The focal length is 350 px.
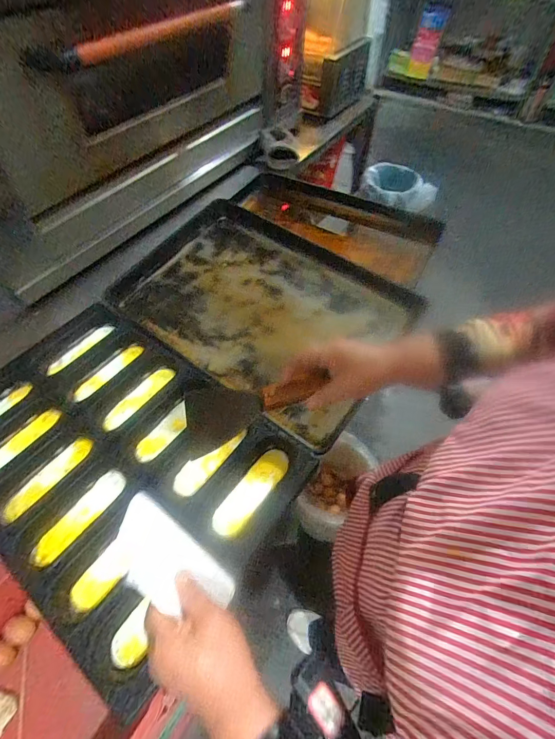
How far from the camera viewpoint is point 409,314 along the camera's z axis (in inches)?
29.02

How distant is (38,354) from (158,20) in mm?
832

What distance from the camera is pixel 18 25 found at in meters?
0.616

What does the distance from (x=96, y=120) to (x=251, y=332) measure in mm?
646

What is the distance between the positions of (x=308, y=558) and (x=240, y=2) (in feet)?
4.950

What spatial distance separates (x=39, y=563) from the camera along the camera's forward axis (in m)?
0.514

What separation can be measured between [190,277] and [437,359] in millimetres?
636

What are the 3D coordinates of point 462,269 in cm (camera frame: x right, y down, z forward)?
(40.6, -22.1, 76.0)

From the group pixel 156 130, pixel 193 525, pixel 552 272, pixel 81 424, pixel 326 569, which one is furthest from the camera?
pixel 326 569

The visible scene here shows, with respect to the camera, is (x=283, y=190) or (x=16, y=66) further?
(x=283, y=190)

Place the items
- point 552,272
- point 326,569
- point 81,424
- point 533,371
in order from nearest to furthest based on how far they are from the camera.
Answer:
point 533,371, point 81,424, point 552,272, point 326,569

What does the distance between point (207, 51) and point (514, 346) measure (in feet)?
3.603

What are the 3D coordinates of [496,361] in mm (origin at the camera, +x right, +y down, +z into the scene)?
(228, -9, 361)

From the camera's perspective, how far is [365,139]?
198.9 cm

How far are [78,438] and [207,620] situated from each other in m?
0.455

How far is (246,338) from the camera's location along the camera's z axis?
0.761 meters

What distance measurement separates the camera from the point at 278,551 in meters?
1.177

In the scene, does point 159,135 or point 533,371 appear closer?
point 533,371

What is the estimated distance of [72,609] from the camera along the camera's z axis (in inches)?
18.60

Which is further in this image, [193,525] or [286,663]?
[286,663]

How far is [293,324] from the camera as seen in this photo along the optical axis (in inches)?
30.38

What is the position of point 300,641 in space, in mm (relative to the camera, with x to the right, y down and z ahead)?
(69, 806, 1024)

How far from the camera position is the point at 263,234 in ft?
2.888
